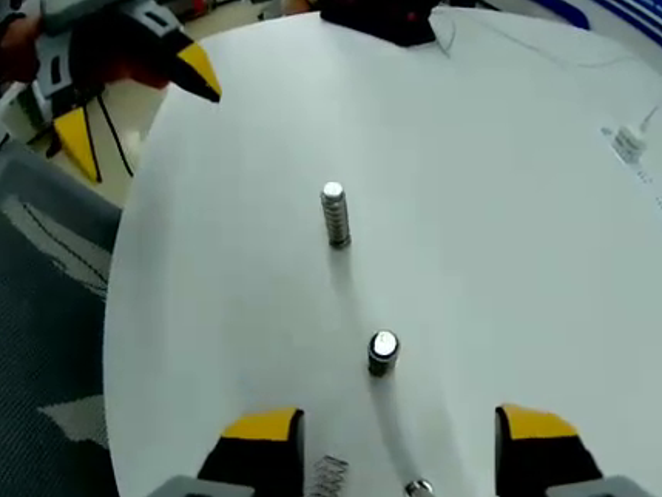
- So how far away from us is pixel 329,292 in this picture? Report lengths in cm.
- 22.3 cm
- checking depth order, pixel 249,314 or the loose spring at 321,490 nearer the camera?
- The loose spring at 321,490
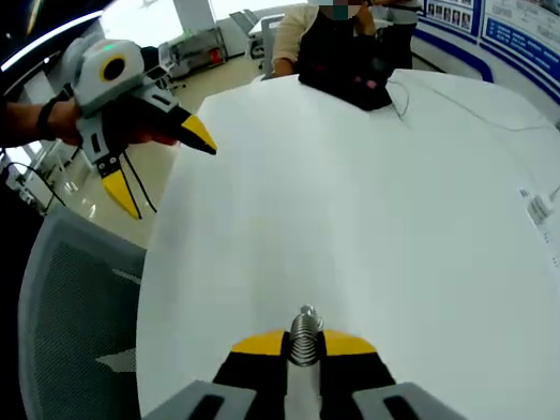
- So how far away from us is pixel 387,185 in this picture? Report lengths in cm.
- 26.1 cm
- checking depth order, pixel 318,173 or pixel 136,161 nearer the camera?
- Pixel 318,173
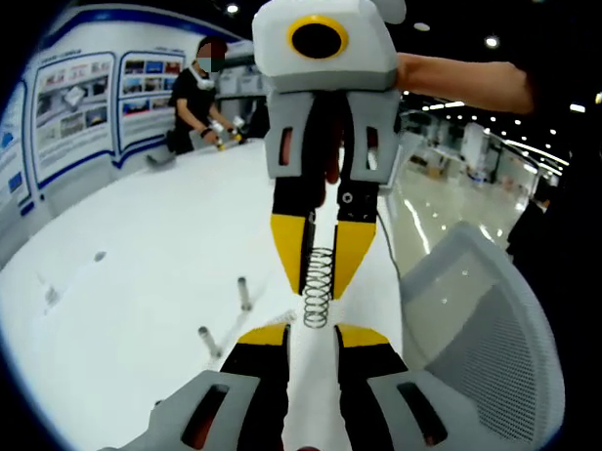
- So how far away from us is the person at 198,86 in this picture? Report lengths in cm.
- 106.9 cm
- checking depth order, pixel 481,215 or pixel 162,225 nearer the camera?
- Pixel 162,225
